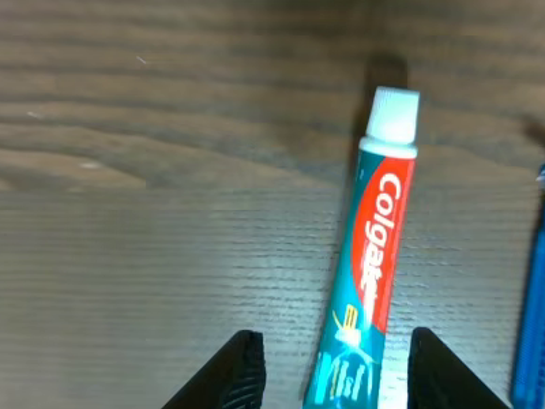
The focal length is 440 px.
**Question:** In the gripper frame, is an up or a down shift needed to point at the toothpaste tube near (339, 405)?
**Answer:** Down

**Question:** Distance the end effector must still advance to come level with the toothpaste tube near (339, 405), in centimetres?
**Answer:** Around 5.2 centimetres

